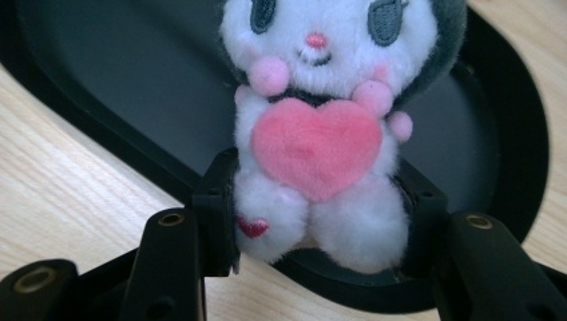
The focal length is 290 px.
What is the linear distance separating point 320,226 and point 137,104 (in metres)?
0.128

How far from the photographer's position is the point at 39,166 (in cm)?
15.2

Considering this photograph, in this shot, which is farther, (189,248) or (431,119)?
(431,119)

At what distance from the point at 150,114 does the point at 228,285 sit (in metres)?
0.102

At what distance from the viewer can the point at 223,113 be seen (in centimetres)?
15.8

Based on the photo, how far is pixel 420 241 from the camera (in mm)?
76

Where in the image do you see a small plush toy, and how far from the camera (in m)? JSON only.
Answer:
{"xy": [321, 141], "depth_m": 0.070}

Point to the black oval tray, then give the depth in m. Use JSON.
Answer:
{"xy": [121, 86], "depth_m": 0.155}

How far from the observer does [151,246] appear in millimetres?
62

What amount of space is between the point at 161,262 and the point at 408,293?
138mm

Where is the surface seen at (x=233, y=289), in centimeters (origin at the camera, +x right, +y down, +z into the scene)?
(-2.7, 7.0, 15.9)

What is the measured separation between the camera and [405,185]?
8.1cm

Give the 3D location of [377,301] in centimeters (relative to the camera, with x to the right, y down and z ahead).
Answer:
(4.9, 7.1, 14.7)

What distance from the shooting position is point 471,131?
0.168 m

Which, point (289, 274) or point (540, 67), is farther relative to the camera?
point (540, 67)

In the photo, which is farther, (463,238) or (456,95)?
(456,95)

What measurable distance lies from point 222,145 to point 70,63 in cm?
9.2

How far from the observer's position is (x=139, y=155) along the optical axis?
0.150 meters

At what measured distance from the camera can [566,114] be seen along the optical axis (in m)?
0.175
